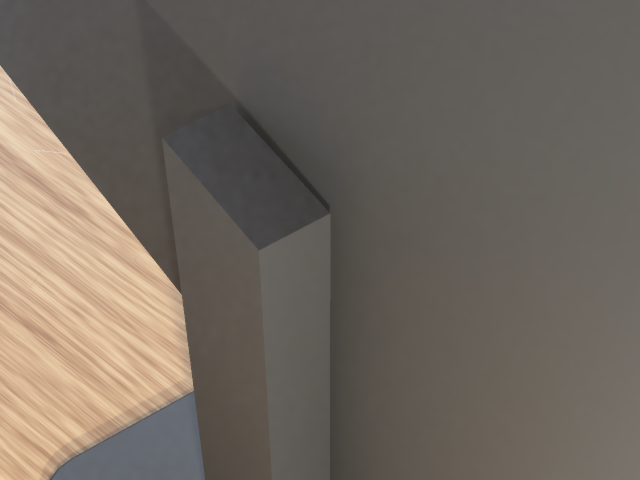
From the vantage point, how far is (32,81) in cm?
65.7

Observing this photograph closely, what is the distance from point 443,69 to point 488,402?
0.10 meters

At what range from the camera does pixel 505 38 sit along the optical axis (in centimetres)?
30.4

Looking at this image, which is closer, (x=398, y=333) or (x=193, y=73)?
(x=398, y=333)

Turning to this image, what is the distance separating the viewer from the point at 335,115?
1.294ft

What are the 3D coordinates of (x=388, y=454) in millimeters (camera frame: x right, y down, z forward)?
(23, 71, 479)

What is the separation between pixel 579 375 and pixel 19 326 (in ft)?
1.50

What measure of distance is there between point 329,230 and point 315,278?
2.0 centimetres

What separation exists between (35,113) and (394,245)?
49.0cm

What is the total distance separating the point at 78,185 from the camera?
31.87 inches

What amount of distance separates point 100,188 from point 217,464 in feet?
0.47

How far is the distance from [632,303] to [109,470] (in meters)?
0.42

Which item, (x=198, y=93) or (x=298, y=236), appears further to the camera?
(x=198, y=93)

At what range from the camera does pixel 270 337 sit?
0.45 metres

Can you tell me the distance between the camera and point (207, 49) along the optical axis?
45.4cm

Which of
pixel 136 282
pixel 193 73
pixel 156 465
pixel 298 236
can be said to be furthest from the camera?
pixel 136 282

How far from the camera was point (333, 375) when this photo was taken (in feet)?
1.61

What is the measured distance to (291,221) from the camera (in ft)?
1.39

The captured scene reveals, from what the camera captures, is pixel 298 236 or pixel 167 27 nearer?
pixel 298 236

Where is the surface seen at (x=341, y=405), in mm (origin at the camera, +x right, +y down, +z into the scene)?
(7, 57, 497)

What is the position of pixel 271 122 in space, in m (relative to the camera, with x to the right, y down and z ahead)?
(-0.015, -0.035, 0.436)

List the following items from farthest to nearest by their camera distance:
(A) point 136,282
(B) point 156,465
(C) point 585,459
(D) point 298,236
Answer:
1. (A) point 136,282
2. (B) point 156,465
3. (D) point 298,236
4. (C) point 585,459

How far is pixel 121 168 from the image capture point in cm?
59.7
